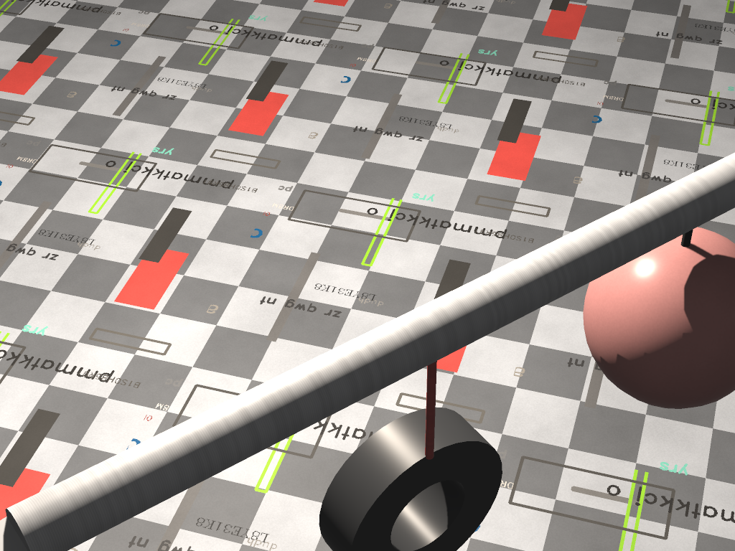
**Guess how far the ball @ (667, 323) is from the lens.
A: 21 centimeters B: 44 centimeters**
B

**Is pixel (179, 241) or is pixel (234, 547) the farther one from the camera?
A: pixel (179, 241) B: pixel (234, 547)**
A

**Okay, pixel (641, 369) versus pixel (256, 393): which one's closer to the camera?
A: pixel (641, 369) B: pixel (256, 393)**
B

